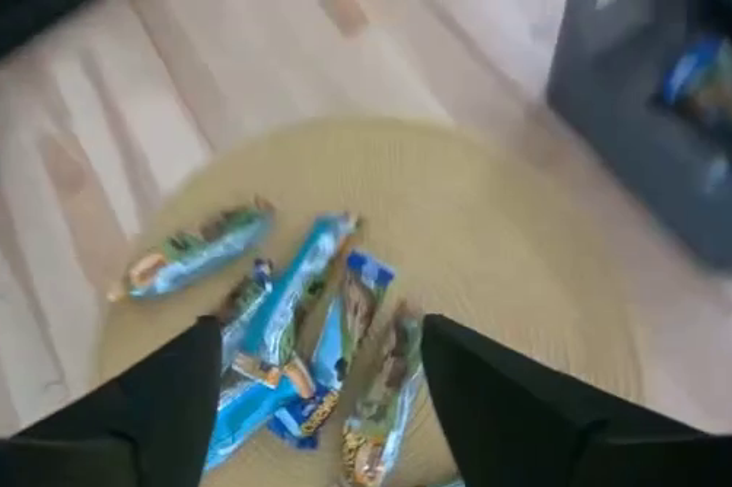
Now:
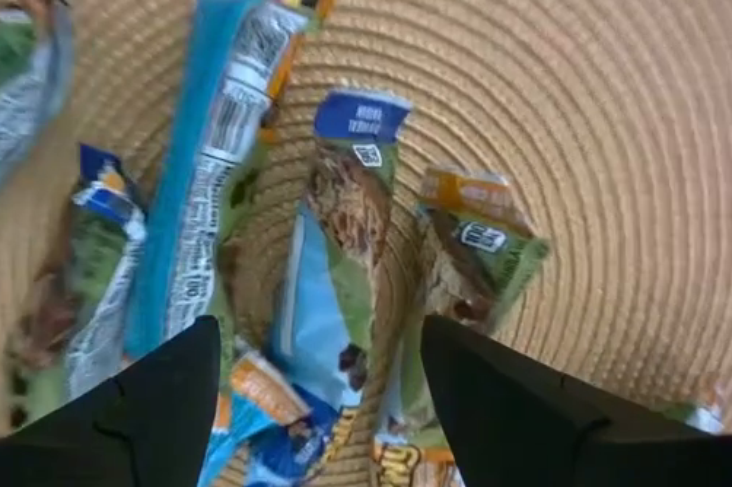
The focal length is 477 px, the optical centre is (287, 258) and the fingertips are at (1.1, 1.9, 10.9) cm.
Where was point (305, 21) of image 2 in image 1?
[355, 230]
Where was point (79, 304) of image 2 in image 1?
[238, 310]
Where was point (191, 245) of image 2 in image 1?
[288, 296]
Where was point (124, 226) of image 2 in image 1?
[265, 284]
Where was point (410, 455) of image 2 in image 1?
[361, 437]
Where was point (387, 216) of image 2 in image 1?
[372, 309]
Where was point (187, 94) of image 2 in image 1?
[304, 243]
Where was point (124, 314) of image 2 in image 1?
[251, 322]
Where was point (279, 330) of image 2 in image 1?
[313, 350]
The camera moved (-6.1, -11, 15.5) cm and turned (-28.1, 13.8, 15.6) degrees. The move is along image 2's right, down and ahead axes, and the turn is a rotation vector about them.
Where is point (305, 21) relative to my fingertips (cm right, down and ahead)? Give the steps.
Same point in image 1: (355, 230)
Lens distortion: small
Without the rotation = (355, 230) rotated by (28.1, -13.8, -15.6) degrees = (192, -36)
Parallax in x = 192 - 305 = -113 px
Pixels from centre = 192 - 287 = -95 px
Depth = (focal length * move right - pixels from centre * move ahead) / parallax = (477 * (-6.1) - (-95) * 15.5) / (-113) = (-2909.7 - (-1472.5)) / (-113) = -1437.2 / (-113) = 12.7 cm
Right of the camera = (x - centre x) * depth / focal length = (305 - 287) * 12.7 / 477 = 0.5 cm
Down from the camera = (y - centre y) * depth / focal length = (21 - 258) * 12.7 / 477 = -6.3 cm
From the fingertips = (right, down, depth) - fingertips = (0.5, -6.3, 12.7) - (1.1, 1.9, 10.9) = (-0.6, -8.2, 1.8) cm
Between the fingers? no
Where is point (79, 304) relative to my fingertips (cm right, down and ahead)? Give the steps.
Same point in image 1: (238, 310)
Lens distortion: small
Without the rotation = (238, 310) rotated by (28.1, -13.8, -15.6) degrees = (92, 95)
Parallax in y = 95 - 304 = -209 px
Pixels from centre = 95 - 258 = -163 px
Depth = (focal length * move down - pixels from centre * move ahead) / parallax = (477 * (-11) - (-163) * 15.5) / (-209) = (-5247 - (-2526.5)) / (-209) = -2720.5 / (-209) = 13.0 cm
Right of the camera = (x - centre x) * depth / focal length = (79 - 287) * 13.0 / 477 = -5.7 cm
Down from the camera = (y - centre y) * depth / focal length = (304 - 258) * 13.0 / 477 = 1.3 cm
From the fingertips = (right, down, depth) - fingertips = (-5.7, 1.3, 13.0) - (1.1, 1.9, 10.9) = (-6.8, -0.6, 2.1) cm
Between the fingers? no
